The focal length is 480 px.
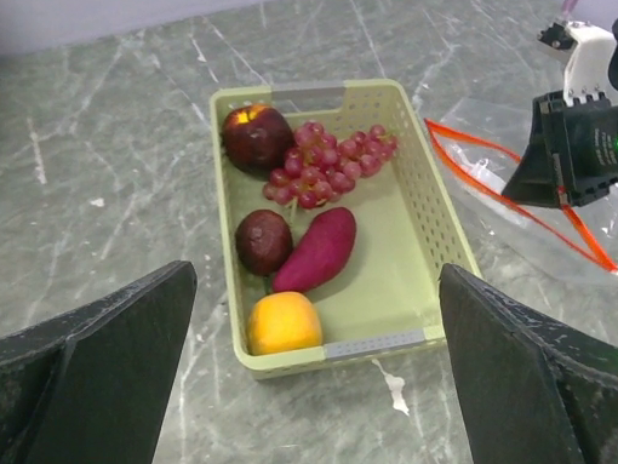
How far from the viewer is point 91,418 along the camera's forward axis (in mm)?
94

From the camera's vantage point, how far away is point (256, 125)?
0.47 m

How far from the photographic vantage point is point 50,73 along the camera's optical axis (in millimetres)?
604

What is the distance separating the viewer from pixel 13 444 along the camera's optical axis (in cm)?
7.3

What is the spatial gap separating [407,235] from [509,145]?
0.674ft

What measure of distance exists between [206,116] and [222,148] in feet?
0.39

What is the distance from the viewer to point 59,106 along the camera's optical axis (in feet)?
1.90

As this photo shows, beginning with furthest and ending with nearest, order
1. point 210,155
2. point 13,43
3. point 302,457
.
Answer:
point 13,43
point 210,155
point 302,457

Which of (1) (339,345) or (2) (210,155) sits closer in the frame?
(1) (339,345)

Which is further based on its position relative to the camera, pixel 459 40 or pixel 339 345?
pixel 459 40

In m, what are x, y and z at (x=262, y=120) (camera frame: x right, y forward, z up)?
(-0.046, 0.472, 0.111)

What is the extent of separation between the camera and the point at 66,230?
0.49 m

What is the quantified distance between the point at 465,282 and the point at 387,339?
24.9 centimetres

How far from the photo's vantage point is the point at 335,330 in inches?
17.67

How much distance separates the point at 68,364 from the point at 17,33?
0.66m

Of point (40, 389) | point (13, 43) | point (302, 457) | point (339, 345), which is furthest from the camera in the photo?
point (13, 43)

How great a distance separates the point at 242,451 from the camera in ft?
1.29

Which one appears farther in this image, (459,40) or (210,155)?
(459,40)

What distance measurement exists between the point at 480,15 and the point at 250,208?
527mm

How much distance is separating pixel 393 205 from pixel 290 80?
231 millimetres

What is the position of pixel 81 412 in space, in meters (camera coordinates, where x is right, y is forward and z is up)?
(-0.042, 0.091, -0.034)

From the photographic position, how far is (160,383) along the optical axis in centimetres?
12.8

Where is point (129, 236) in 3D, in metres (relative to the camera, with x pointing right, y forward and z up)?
(-0.182, 0.491, -0.005)
